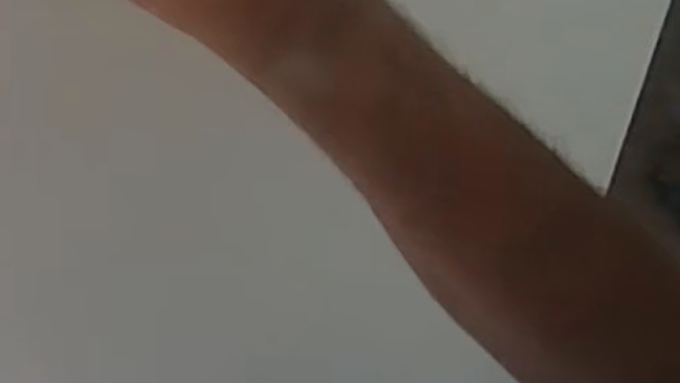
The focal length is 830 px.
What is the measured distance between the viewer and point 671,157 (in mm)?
1063

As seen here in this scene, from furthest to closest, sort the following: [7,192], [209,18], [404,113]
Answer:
[7,192]
[404,113]
[209,18]

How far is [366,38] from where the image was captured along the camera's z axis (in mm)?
260

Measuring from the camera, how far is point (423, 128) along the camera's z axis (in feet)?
0.917

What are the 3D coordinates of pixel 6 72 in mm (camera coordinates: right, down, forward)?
(-333, -119, 838)

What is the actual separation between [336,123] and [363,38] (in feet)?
0.093

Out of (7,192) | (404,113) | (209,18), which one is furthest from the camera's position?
(7,192)

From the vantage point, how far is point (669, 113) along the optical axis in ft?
3.607

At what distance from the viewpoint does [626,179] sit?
3.567 feet

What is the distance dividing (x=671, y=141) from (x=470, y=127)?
2.869 feet

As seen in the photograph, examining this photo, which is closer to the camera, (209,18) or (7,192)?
(209,18)

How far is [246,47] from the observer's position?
252mm

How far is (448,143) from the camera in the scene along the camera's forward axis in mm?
285

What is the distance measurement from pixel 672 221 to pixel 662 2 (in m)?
0.470

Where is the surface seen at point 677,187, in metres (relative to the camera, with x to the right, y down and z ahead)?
(0.434, -0.005, 1.052)

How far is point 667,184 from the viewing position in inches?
41.65

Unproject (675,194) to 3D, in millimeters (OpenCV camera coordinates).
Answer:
(430, 4, 1052)

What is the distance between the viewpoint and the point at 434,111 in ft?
0.914

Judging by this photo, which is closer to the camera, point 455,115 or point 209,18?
point 209,18

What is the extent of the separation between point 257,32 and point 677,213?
92.5 centimetres

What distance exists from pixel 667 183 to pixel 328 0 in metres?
0.913
